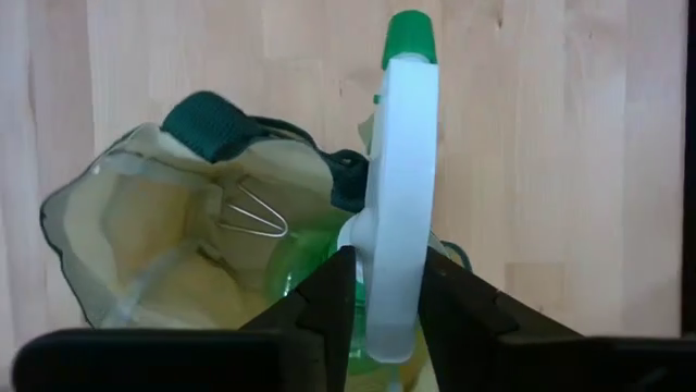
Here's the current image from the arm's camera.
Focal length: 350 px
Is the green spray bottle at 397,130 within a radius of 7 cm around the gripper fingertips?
Yes

